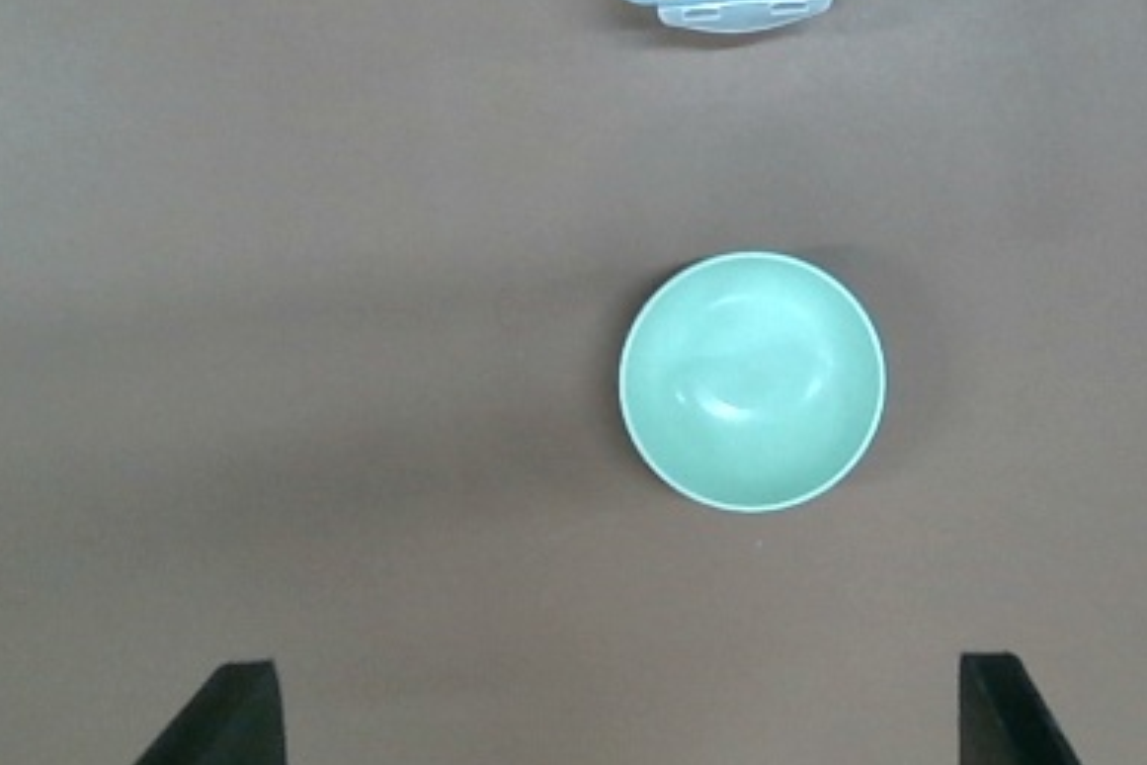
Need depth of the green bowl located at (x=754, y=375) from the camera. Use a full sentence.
Seen from the camera, the green bowl located at (x=754, y=375) lies at a depth of 62.5 cm.

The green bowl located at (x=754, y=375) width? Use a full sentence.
The real width of the green bowl located at (x=754, y=375) is roughly 13.8 cm.

